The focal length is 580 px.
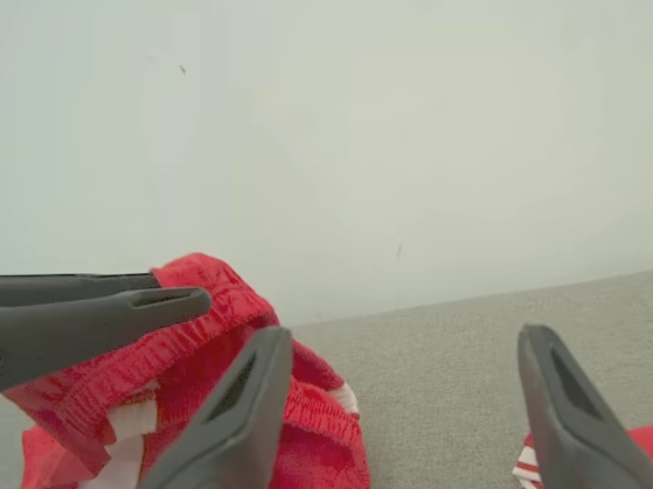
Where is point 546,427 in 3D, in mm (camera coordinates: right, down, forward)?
(34, 29, 84)

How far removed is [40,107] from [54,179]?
80 millimetres

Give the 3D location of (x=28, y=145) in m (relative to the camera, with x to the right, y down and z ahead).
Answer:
(-0.329, -0.110, 0.706)

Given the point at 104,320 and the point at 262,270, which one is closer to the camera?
the point at 104,320

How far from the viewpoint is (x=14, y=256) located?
768 millimetres

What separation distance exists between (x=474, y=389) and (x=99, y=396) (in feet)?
0.786

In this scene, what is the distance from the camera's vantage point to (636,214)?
0.602 meters

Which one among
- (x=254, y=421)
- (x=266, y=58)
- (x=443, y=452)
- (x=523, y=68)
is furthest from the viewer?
(x=266, y=58)

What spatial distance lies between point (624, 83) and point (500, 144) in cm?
13.8

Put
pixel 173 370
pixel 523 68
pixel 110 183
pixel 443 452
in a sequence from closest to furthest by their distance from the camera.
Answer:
1. pixel 173 370
2. pixel 443 452
3. pixel 523 68
4. pixel 110 183

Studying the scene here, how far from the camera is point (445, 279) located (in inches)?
26.60

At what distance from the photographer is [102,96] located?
0.667m

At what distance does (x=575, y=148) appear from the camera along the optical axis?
58.8 cm

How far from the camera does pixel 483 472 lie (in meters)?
0.310

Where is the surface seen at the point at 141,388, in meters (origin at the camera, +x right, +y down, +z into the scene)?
(-0.073, 0.058, 0.242)

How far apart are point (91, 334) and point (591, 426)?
0.485ft

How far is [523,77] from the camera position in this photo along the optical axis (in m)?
0.573

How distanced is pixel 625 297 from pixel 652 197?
20.4 cm

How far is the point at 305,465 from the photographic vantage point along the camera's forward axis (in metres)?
0.288

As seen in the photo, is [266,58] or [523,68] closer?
[523,68]

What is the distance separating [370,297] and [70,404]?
493 millimetres

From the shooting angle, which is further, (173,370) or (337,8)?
(337,8)

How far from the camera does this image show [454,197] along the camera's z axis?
63.4cm
